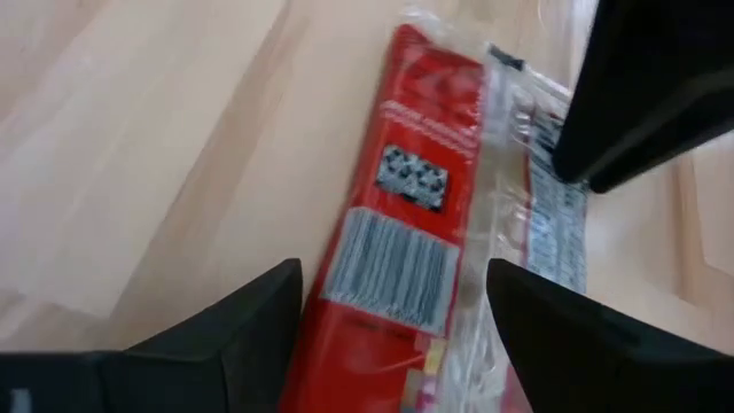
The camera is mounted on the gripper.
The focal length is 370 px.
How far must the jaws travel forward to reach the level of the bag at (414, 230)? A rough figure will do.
Close to 0.01m.
